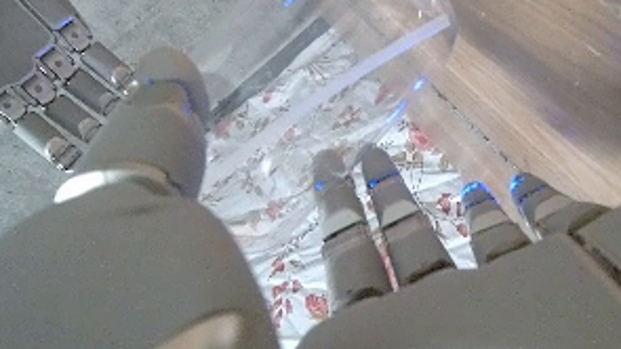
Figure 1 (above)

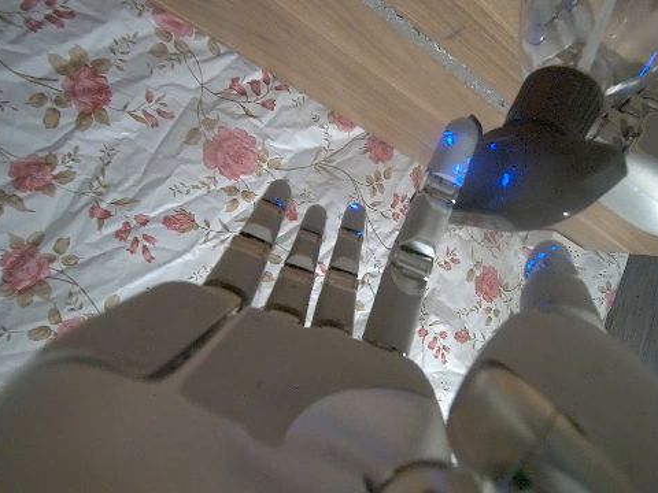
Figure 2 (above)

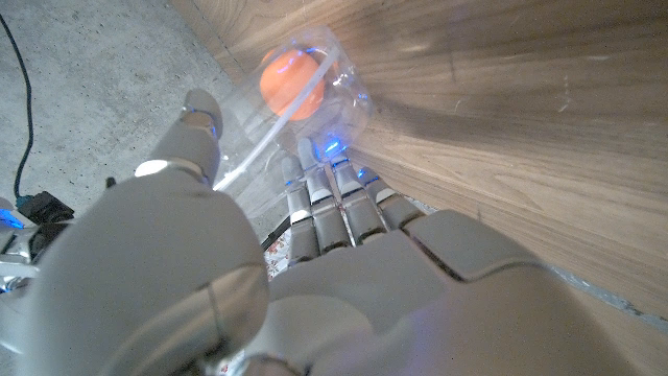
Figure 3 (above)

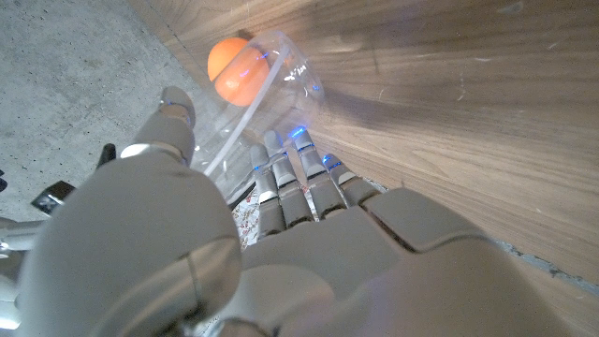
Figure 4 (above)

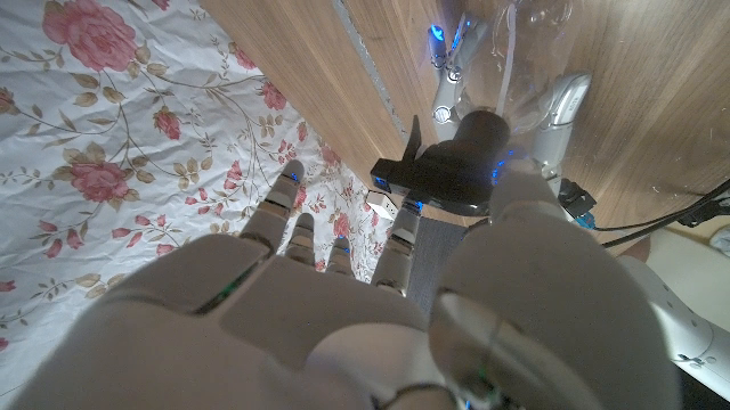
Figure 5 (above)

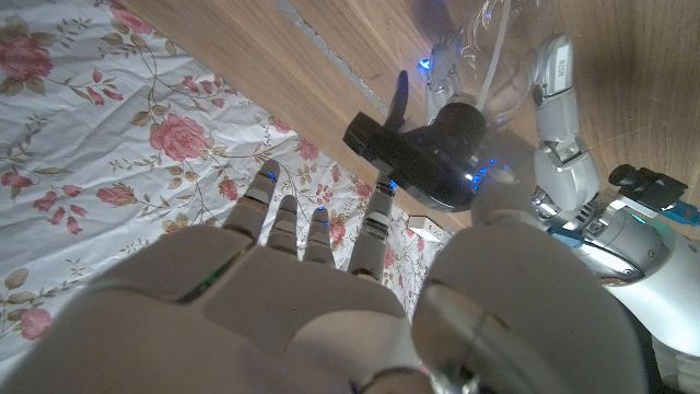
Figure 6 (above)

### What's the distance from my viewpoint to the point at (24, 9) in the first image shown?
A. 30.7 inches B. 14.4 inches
B. 14.4 inches

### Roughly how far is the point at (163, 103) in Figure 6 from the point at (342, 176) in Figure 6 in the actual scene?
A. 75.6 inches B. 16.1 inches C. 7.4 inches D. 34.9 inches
B. 16.1 inches

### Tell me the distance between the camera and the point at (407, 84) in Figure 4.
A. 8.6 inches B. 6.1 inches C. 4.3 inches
B. 6.1 inches

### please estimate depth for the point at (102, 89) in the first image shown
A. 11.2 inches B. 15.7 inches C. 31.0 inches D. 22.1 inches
B. 15.7 inches

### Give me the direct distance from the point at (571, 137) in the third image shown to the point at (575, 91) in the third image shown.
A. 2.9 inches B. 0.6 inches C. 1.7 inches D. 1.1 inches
D. 1.1 inches

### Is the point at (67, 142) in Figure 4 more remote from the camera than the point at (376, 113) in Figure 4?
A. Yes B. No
A. Yes

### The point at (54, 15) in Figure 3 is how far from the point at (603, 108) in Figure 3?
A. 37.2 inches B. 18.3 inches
A. 37.2 inches

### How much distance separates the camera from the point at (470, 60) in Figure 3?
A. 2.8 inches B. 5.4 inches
B. 5.4 inches

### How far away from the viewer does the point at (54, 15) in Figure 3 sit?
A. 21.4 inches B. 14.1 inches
A. 21.4 inches

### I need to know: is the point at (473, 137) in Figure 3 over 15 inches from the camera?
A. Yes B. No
B. No

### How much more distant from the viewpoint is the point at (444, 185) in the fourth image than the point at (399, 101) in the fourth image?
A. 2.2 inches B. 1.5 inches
B. 1.5 inches

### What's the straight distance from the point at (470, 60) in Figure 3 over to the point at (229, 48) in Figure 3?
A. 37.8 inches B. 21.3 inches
B. 21.3 inches

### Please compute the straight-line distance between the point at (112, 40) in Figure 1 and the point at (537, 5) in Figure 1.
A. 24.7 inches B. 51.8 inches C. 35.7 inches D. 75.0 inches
C. 35.7 inches

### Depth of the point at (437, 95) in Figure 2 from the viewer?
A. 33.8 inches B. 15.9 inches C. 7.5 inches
B. 15.9 inches

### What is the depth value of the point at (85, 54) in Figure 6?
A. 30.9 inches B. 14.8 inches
B. 14.8 inches

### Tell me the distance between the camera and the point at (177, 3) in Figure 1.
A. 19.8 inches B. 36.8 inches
B. 36.8 inches

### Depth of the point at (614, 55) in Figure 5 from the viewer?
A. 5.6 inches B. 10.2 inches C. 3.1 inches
B. 10.2 inches

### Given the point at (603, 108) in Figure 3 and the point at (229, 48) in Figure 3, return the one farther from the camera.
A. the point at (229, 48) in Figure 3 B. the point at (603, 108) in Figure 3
A. the point at (229, 48) in Figure 3

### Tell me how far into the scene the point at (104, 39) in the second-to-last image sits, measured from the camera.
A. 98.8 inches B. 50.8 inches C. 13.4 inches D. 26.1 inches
C. 13.4 inches

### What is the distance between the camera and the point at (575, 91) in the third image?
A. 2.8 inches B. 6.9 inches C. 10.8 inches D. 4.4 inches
D. 4.4 inches

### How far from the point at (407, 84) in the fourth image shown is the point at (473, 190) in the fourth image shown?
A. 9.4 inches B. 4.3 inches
B. 4.3 inches

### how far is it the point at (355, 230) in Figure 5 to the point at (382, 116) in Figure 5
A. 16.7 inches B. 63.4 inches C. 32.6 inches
A. 16.7 inches

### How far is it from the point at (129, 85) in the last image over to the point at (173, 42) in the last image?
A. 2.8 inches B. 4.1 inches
B. 4.1 inches

